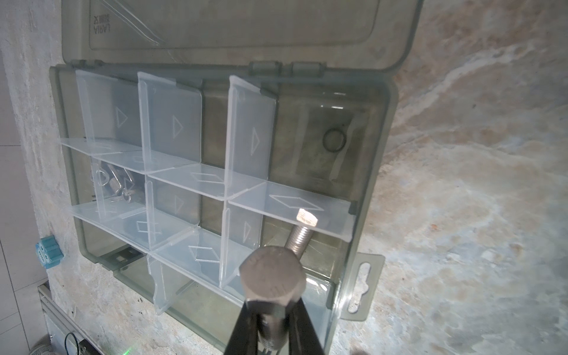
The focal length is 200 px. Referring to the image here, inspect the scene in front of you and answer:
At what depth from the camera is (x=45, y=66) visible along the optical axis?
0.946 feet

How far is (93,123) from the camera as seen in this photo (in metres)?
0.170

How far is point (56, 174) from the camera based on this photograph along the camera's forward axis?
0.351 metres

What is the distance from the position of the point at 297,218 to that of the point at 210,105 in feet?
0.435

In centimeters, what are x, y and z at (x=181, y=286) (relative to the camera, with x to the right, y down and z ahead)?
(-9.5, 9.1, 20.7)

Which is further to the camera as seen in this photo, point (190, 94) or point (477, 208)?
point (190, 94)

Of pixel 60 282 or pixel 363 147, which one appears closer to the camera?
pixel 363 147

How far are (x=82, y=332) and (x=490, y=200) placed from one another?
73.2 cm

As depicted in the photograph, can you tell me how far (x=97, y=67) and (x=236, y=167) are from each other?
0.503 ft

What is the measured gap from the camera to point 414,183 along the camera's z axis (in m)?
0.126

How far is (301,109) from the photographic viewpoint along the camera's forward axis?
14.5 centimetres

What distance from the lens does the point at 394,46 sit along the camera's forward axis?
0.382ft

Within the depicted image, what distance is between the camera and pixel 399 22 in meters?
0.113

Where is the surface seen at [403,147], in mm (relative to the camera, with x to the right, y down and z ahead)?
(81, -26, 125)

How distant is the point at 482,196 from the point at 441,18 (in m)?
0.094

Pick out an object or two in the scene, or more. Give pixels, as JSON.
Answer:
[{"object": "silver screw", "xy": [272, 274]}]

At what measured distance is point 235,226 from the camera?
13.5 centimetres

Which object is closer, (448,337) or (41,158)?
(448,337)
